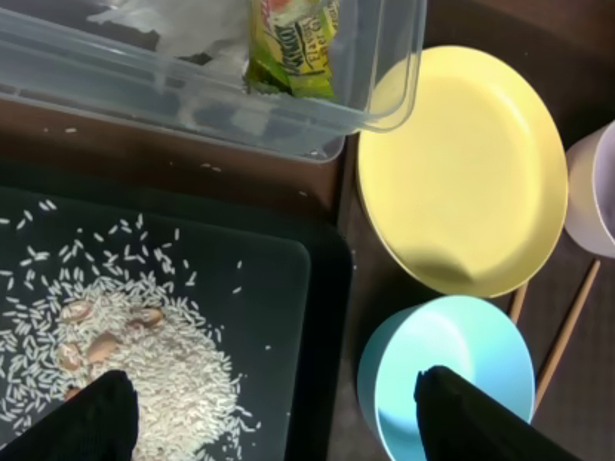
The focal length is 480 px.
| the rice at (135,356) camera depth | 27.2 centimeters. |
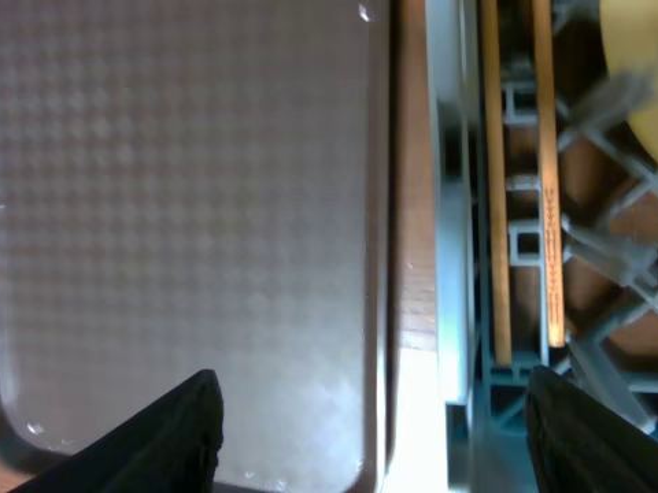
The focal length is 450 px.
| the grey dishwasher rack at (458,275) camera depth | 12.8 centimeters. |
